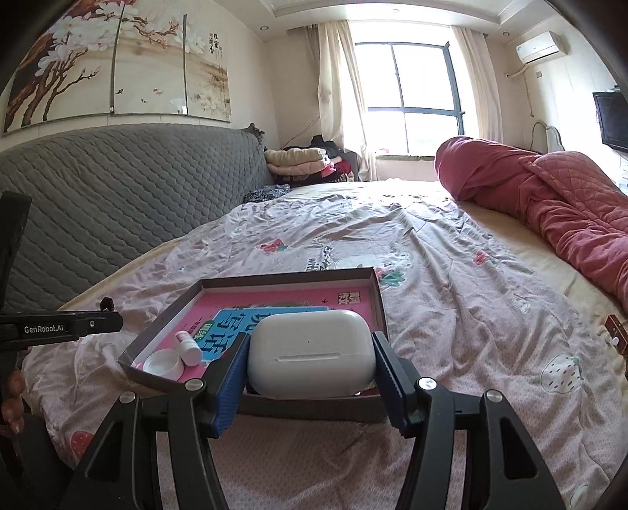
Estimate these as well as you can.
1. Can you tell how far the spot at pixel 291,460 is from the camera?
Approx. 14.6cm.
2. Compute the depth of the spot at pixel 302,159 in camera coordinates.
Approx. 180.4cm.
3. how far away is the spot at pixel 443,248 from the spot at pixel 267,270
Approx. 38.0cm.
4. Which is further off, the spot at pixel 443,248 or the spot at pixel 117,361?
The spot at pixel 443,248.
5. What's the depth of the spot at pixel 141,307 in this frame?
Approx. 36.2cm.
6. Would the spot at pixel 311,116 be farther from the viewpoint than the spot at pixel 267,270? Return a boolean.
True
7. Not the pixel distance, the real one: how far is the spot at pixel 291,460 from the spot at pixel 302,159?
Approx. 198.2cm.
